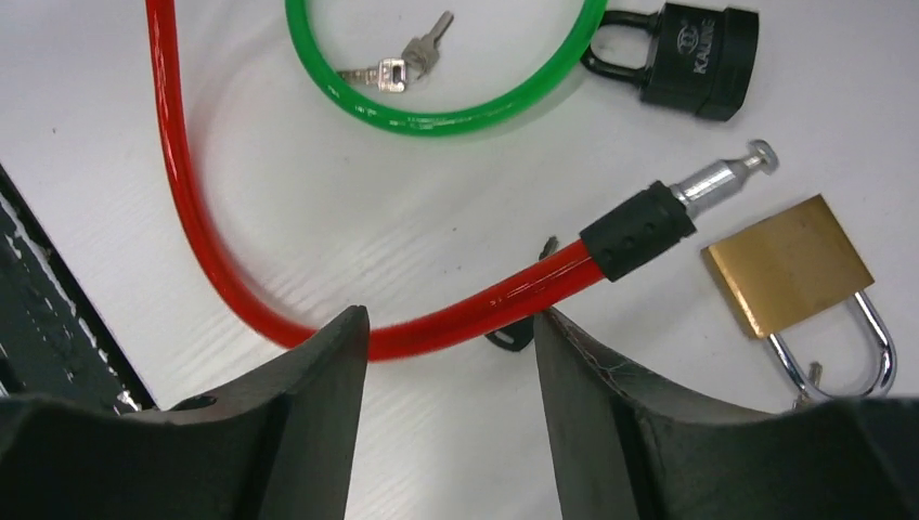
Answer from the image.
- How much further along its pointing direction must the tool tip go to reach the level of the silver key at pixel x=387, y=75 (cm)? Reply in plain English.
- The forward offset of the silver key at pixel x=387, y=75 from the gripper's fingertips along the approach axis is 16.2 centimeters.
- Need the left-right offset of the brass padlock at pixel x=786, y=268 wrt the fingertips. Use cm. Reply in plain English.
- To line the gripper up with the brass padlock at pixel x=786, y=268, it needs to move 16.2 centimeters to the right.
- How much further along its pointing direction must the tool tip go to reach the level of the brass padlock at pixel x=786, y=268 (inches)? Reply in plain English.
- Depth-wise, along the approach, the brass padlock at pixel x=786, y=268 lies in front of the fingers by 2.3 inches.
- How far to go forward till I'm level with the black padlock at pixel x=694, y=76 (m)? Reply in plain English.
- To be level with the black padlock at pixel x=694, y=76, the gripper must still advance 0.139 meters.
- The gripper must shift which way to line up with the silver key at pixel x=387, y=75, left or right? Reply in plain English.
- The side of the gripper that the silver key at pixel x=387, y=75 is on is the left.
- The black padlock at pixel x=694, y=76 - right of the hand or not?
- yes
